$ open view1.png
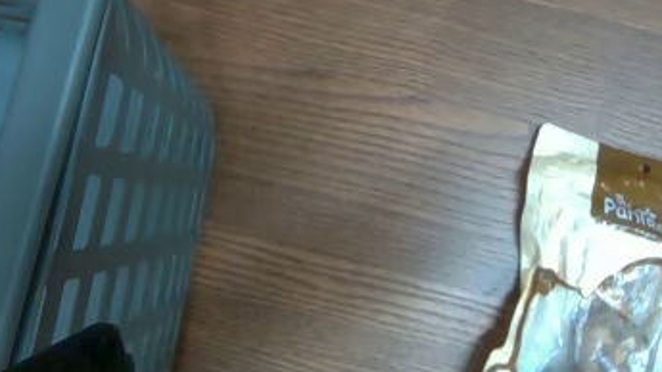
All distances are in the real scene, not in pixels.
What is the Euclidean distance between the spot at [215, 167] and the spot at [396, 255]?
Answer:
approximately 5.4 inches
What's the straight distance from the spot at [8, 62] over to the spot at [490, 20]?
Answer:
approximately 12.8 inches
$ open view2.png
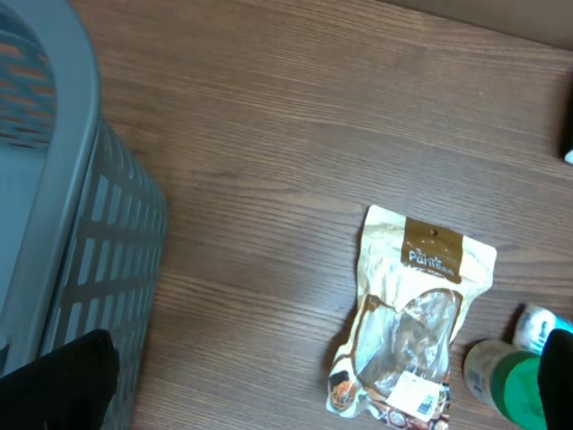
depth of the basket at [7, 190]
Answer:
approximately 16.6 inches
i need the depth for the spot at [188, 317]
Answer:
approximately 16.8 inches
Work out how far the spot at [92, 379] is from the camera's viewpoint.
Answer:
approximately 3.3 inches
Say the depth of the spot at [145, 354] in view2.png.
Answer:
approximately 16.4 inches
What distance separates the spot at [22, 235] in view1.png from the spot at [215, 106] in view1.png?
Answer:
approximately 11.5 inches
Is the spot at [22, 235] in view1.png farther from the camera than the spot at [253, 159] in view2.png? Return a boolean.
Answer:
false
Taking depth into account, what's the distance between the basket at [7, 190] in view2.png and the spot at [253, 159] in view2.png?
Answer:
approximately 10.3 inches
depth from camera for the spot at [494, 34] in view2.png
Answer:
approximately 18.3 inches
